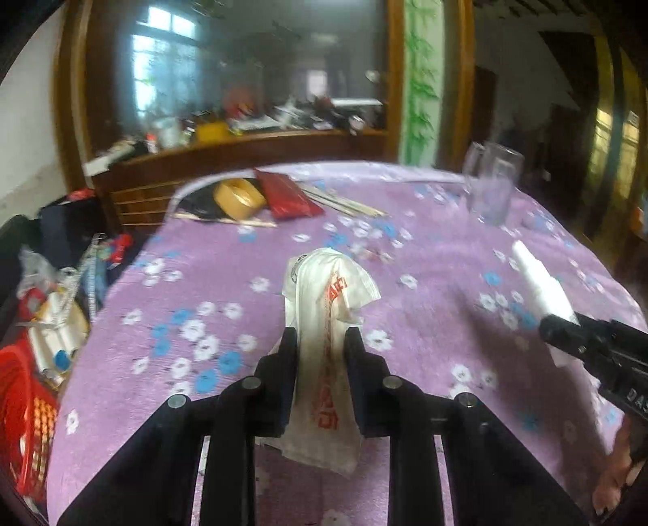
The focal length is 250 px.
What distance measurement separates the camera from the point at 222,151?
65.2cm

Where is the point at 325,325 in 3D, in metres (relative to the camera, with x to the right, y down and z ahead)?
(0.002, 0.025, 0.113)

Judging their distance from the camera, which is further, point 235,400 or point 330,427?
point 330,427

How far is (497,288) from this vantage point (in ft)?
0.84

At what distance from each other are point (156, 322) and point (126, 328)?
4.0 cm

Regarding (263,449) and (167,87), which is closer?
(263,449)

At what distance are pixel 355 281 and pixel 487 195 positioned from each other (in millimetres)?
409

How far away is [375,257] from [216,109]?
2.710 feet

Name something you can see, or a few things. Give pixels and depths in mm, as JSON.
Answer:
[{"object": "tablecloth", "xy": [226, 283], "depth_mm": 260}]

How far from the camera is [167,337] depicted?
199 millimetres

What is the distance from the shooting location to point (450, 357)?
18.7 centimetres

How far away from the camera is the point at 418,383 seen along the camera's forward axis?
17.1 centimetres

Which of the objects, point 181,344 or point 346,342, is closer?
point 346,342

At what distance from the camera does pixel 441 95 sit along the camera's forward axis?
691 mm

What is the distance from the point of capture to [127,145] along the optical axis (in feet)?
2.14

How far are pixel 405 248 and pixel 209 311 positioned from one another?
0.813 feet

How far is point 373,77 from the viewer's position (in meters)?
0.67

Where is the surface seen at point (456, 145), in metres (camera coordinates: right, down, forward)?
(0.472, -0.439, 0.703)
